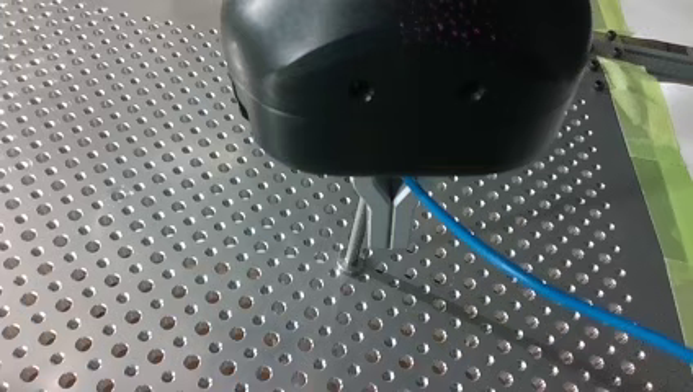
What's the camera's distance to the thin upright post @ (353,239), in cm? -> about 29.9 cm
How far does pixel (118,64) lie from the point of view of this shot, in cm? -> about 40.5 cm
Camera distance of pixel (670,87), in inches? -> about 18.7 in
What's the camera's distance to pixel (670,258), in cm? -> about 36.4 cm
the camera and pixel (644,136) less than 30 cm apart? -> no
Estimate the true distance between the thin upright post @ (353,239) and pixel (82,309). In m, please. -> about 0.162 m
